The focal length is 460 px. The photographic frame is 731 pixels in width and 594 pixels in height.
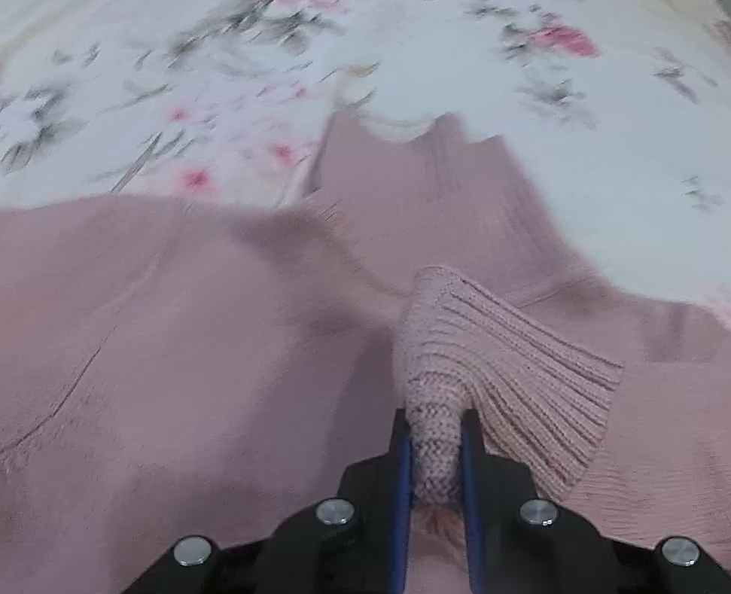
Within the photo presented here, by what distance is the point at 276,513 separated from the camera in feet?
0.54

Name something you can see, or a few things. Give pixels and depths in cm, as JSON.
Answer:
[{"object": "dusty-pink knit sweater", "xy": [147, 345], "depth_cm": 19.9}, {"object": "ribbed sleeve cuff", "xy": [508, 376], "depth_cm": 12.5}, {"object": "floral bedspread", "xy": [206, 44], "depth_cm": 35.8}]

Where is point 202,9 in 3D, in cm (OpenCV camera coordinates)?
(-18.0, -29.5, 39.0)

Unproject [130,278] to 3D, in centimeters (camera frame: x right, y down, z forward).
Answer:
(-12.2, -1.0, 21.7)

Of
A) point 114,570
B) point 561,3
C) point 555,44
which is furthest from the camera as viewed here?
point 561,3

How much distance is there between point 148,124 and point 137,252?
121 millimetres

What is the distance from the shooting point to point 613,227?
29.8 cm

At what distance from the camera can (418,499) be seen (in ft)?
0.35

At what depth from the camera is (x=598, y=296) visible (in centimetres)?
24.9

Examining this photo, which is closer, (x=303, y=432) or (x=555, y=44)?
(x=303, y=432)

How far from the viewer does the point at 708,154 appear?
38.1 centimetres

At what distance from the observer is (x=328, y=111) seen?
319mm

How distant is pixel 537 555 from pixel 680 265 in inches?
12.05

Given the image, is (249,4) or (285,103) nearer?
(285,103)

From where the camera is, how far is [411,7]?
0.45 m

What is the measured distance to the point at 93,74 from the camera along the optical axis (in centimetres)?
31.4

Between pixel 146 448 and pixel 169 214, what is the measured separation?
127 millimetres

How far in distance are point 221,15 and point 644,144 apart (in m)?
0.44
